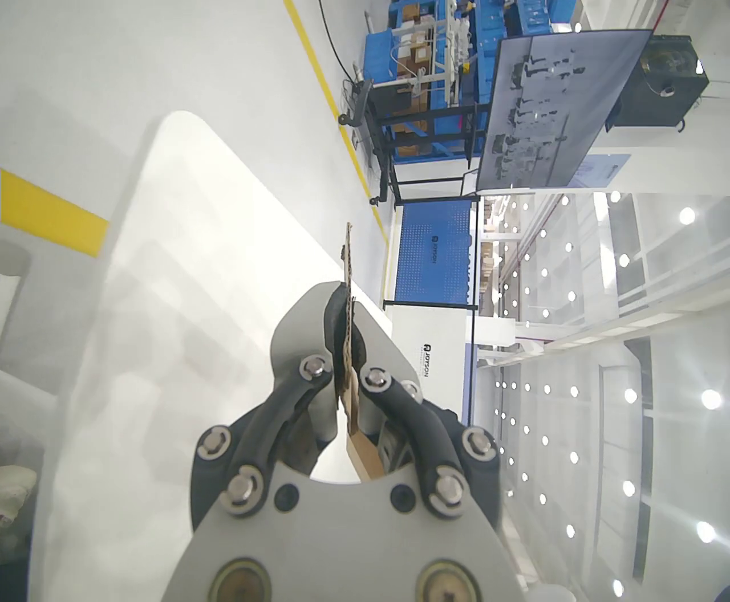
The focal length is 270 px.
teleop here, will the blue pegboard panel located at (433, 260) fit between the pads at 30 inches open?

Nope.

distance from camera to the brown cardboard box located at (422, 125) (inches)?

98.4

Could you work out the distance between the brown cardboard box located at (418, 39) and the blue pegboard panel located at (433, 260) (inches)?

93.8

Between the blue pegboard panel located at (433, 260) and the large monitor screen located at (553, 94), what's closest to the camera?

large monitor screen

